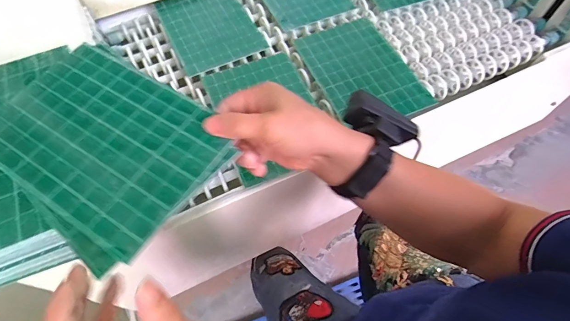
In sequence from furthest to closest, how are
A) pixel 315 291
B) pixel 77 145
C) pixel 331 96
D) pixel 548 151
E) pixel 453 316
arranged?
pixel 548 151 > pixel 315 291 > pixel 331 96 > pixel 453 316 > pixel 77 145

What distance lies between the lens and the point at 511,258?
0.33m

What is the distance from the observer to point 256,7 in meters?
0.61

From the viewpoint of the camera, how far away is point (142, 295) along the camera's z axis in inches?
7.77

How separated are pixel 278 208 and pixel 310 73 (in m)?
0.29

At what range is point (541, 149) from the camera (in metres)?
1.59

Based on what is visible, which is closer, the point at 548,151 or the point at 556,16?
the point at 556,16

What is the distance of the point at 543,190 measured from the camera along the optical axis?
152.1cm

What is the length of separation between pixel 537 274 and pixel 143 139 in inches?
13.07

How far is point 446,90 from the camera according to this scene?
0.53 meters

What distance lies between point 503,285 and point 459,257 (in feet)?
0.21

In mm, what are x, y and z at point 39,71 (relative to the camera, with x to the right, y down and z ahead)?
(-242, -88, 322)

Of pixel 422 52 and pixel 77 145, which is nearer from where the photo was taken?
pixel 77 145

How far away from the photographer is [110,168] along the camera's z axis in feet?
0.88

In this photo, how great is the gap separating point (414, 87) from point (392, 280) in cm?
33.8

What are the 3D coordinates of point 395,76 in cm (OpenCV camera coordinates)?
(16.7, -12.8, 51.9)

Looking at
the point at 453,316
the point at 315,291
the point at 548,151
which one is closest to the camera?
the point at 453,316

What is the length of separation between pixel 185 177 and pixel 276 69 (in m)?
0.31

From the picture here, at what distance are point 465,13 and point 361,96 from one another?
424mm

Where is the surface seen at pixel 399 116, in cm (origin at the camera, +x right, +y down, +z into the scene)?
(10.8, -4.2, 32.4)

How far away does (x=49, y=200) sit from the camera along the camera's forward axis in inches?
9.98

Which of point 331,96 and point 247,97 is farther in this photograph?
point 331,96

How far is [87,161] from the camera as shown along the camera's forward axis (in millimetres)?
271
